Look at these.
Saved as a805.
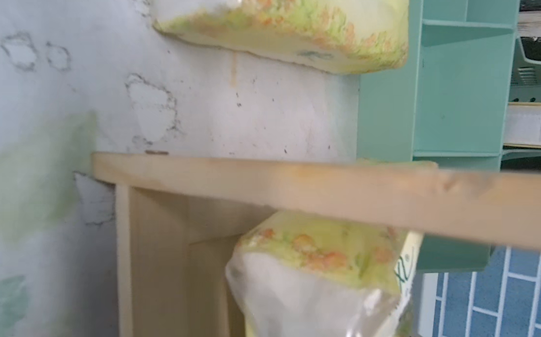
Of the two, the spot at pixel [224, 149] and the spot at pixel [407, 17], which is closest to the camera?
spot at pixel [224, 149]
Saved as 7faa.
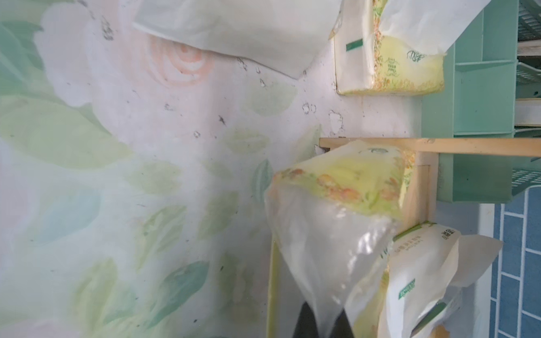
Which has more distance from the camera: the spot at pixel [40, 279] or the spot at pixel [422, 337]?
spot at pixel [422, 337]
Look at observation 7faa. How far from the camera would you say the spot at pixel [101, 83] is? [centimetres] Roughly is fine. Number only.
17
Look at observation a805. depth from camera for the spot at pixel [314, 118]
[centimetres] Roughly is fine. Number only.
20
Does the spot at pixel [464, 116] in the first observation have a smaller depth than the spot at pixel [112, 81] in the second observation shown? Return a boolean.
False
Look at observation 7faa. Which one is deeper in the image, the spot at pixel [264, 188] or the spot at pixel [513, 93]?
spot at pixel [513, 93]
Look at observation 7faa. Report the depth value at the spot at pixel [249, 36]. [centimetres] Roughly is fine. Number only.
18
